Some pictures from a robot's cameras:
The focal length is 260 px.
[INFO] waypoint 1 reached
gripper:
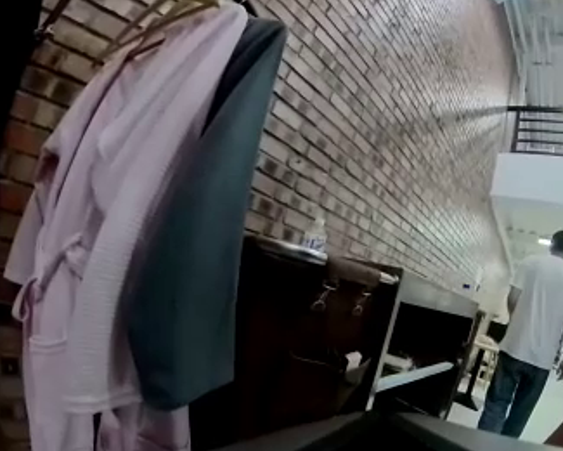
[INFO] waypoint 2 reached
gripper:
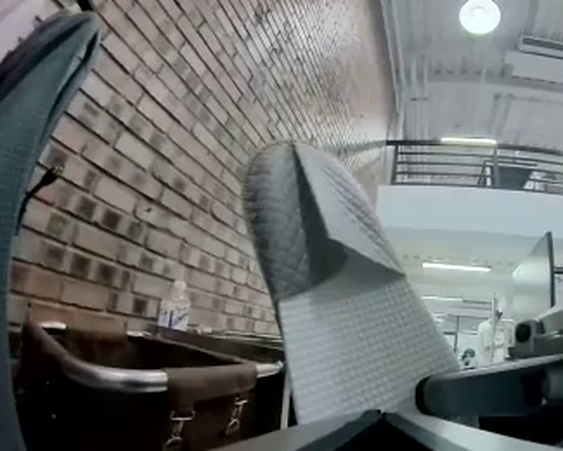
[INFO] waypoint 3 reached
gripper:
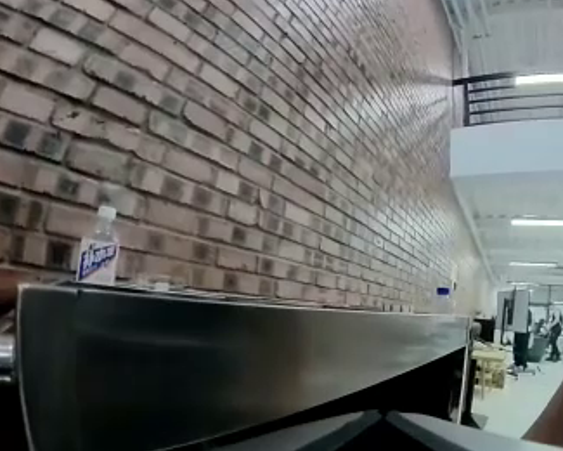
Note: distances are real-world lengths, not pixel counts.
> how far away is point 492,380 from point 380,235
About 334cm apart.
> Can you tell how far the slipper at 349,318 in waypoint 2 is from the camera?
Close to 15cm.
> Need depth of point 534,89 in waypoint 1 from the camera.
Estimated at 288cm.
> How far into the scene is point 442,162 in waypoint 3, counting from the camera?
217cm from the camera.
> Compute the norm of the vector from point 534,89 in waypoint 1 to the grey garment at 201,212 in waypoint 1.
Best guess: 528cm.
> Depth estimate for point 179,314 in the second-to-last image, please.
I'd say 70cm.
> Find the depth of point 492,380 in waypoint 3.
Around 238cm.
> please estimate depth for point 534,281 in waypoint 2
The camera is 112cm from point 534,281 in waypoint 2.
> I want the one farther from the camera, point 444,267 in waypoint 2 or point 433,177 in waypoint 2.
Point 444,267 in waypoint 2 is further away.
